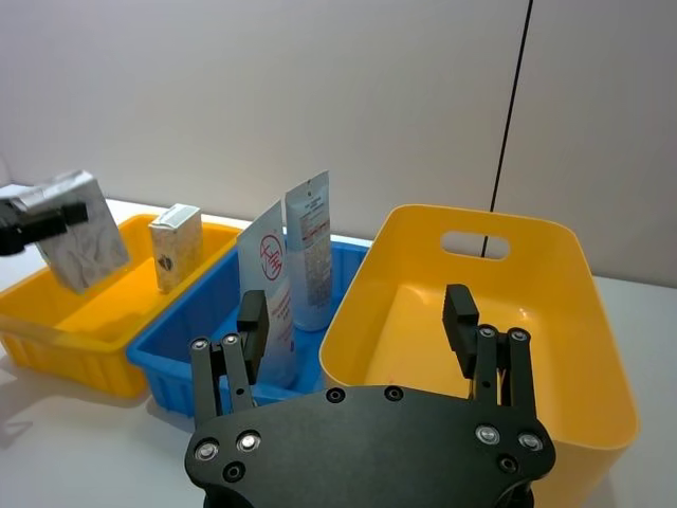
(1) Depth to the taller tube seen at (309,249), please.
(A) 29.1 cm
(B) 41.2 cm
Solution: B
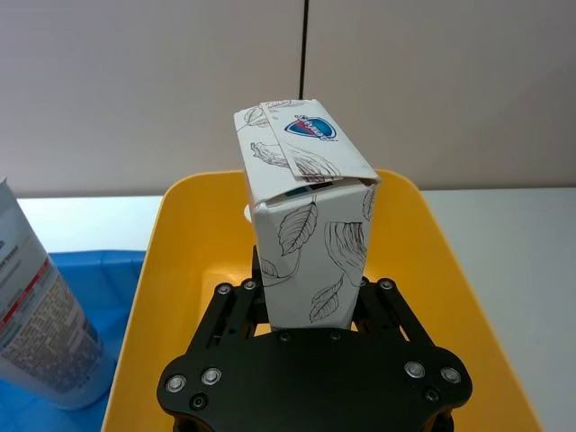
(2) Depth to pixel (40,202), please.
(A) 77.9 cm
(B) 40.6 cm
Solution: B
